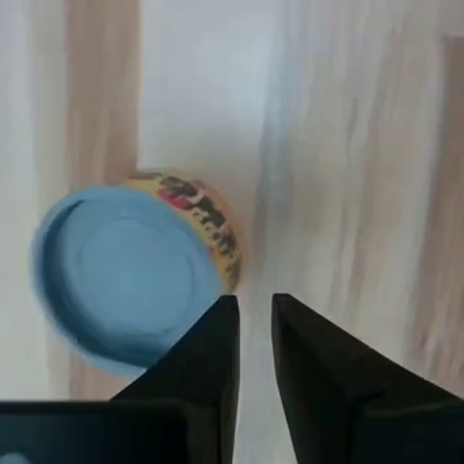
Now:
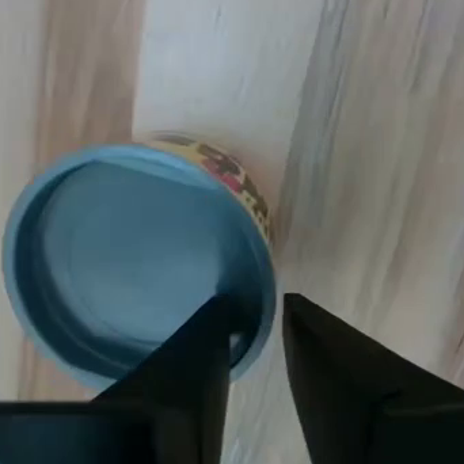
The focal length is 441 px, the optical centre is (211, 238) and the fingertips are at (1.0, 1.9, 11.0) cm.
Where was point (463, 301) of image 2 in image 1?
[418, 308]
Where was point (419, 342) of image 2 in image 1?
[387, 344]
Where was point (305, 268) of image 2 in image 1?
[281, 279]
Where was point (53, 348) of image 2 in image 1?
[76, 340]
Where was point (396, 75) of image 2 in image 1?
[334, 119]
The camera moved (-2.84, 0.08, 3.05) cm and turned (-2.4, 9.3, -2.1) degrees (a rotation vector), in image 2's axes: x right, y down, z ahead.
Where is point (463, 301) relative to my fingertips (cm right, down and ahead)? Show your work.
Match in image 1: (418, 308)
Lens distortion: small
Corrected for the turn = (418, 308) rotated by (2.4, -9.3, 2.1) degrees = (333, 291)
Shift in x = 333 - 463 = -130 px
Pixels from centre = 333 - 211 = 122 px
Depth = (focal length * move right - pixels from centre * move ahead) / shift = (441 * (-2.84) - 122 * 3.05) / (-130) = (-1252.44 - 372.1) / (-130) = -1624.54 / (-130) = 12.5 cm
Right of the camera = (x - centre x) * depth / focal length = (463 - 211) * 12.5 / 441 = 7.1 cm
Down from the camera = (y - centre y) * depth / focal length = (301 - 238) * 12.5 / 441 = 1.8 cm
Offset = (right, down, depth) - fingertips = (7.1, 1.8, 12.5) - (1.0, 1.9, 11.0) = (6.1, -0.1, 1.5) cm
Between the fingers? no
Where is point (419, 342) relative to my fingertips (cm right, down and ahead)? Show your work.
Match in image 1: (387, 344)
Lens distortion: small
Corrected for the turn = (387, 344) rotated by (2.4, -9.3, 2.1) degrees = (304, 325)
Shift in x = 304 - 419 = -115 px
Pixels from centre = 304 - 211 = 93 px
Depth = (focal length * move right - pixels from centre * move ahead) / shift = (441 * (-2.84) - 93 * 3.05) / (-115) = (-1252.44 - 283.65) / (-115) = -1536.09 / (-115) = 13.4 cm
Right of the camera = (x - centre x) * depth / focal length = (419 - 211) * 13.4 / 441 = 6.3 cm
Down from the camera = (y - centre y) * depth / focal length = (342 - 238) * 13.4 / 441 = 3.2 cm
Offset = (right, down, depth) - fingertips = (6.3, 3.2, 13.4) - (1.0, 1.9, 11.0) = (5.3, 1.3, 2.4) cm
Between the fingers? no
